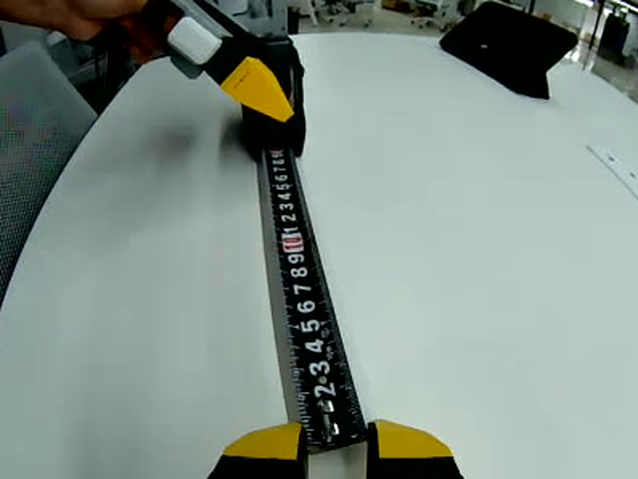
**The blade at <298, 298> is how far from the camera?**
Around 148 millimetres

**distance camera point <103, 270>**
Around 180 millimetres

**Is point <249, 285> at less than 80 millimetres from the camera? True or false?**
False

**need distance the blade at <298, 298> to point <105, 277>**
Around 124 millimetres

